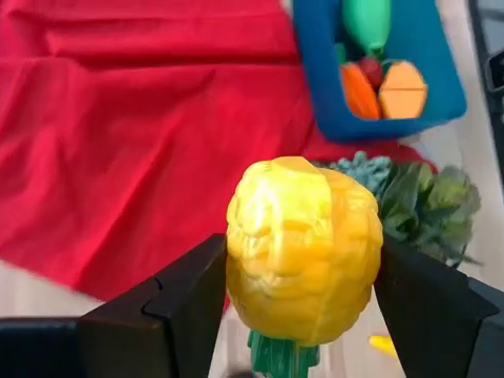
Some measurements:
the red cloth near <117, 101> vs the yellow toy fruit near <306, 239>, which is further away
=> the red cloth
